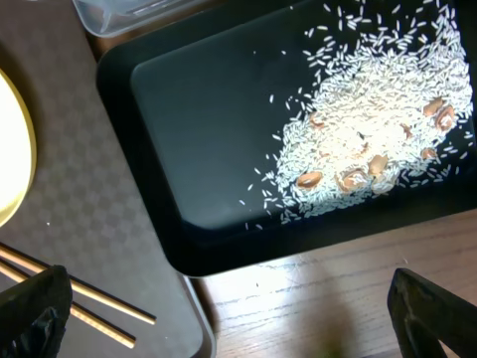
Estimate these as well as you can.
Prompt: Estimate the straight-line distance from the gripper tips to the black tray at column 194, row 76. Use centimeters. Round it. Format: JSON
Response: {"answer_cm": 20}

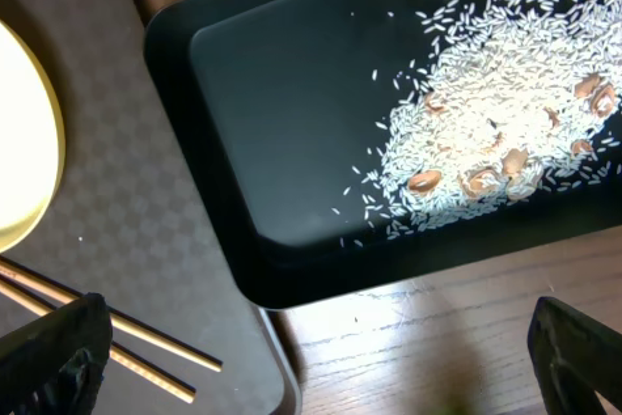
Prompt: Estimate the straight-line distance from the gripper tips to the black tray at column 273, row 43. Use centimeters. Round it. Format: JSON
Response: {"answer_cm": 20}

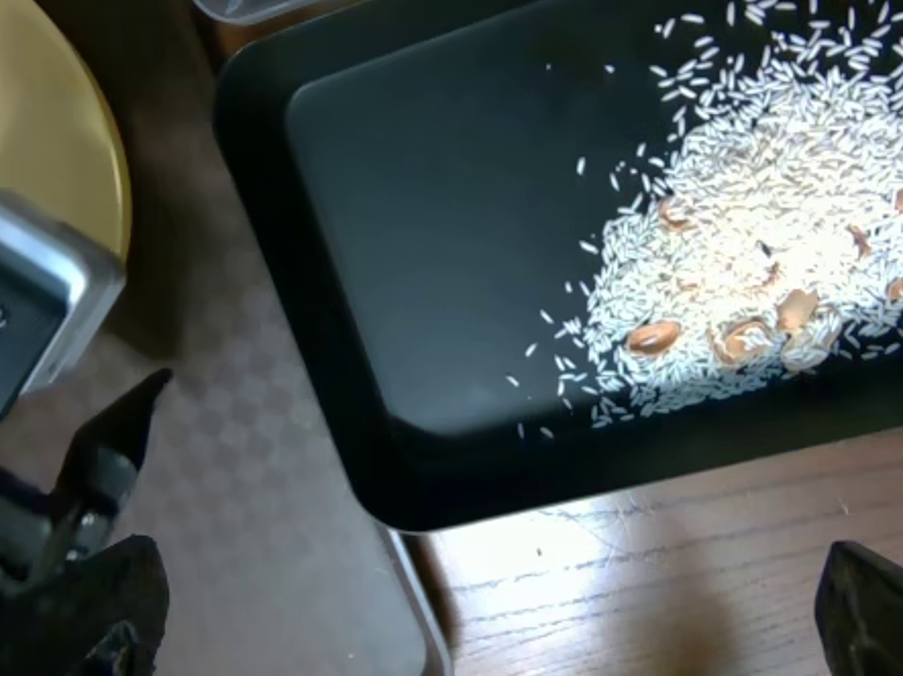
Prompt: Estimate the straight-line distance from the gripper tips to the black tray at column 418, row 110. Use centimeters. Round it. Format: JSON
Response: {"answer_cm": 21}

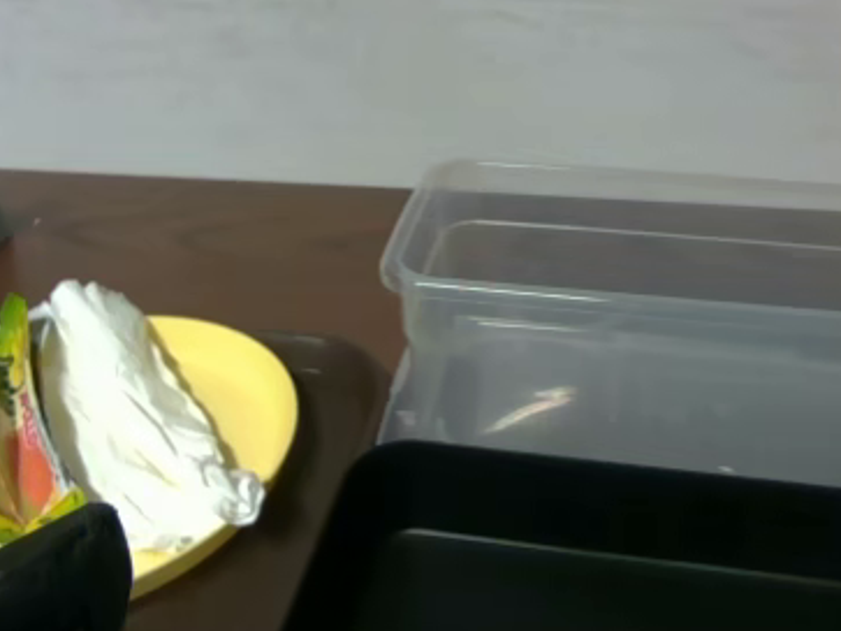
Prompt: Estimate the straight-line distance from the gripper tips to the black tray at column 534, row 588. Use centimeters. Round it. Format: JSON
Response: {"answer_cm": 21}

